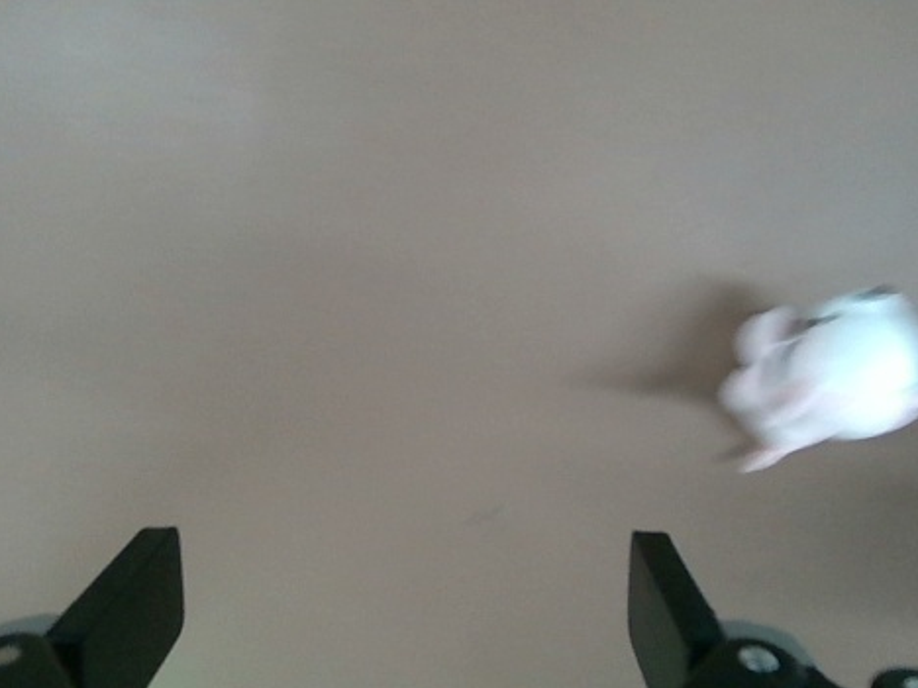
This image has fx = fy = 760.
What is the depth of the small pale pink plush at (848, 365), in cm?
57.3
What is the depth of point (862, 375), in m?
0.545
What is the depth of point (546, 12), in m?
0.647
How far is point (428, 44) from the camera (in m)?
0.645
